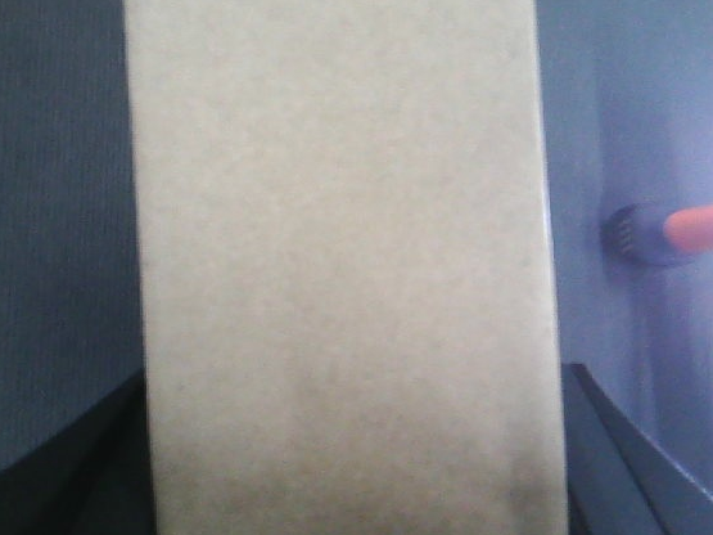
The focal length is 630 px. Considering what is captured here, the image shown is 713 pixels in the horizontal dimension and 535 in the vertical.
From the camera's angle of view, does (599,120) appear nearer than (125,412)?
No

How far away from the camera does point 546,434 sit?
75 millimetres

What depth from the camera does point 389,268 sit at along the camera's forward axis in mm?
75

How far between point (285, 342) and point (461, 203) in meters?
0.027

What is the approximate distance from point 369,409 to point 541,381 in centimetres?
2.0

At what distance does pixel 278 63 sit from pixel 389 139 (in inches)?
0.64

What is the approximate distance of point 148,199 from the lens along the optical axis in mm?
76

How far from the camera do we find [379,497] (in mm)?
75

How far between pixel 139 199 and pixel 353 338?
3.1 centimetres

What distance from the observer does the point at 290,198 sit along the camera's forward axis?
7.5cm

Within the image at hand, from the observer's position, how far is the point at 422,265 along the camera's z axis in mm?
75

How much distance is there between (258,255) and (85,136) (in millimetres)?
177

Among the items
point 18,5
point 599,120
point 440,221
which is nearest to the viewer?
point 440,221

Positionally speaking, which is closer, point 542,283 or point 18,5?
point 542,283

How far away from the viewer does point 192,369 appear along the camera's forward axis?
0.076 m

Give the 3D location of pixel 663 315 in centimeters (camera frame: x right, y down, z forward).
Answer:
(18.4, 2.9, 38.8)

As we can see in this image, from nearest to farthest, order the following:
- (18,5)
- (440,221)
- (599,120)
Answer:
(440,221), (18,5), (599,120)

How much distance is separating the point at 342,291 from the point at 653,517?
0.132ft

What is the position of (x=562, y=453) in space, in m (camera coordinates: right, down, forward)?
(0.024, 0.021, 0.075)

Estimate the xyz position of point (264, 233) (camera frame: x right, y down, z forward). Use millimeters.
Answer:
(-11, -4, 75)

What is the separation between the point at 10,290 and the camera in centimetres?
21.1

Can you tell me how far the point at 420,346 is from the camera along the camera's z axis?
0.246 feet
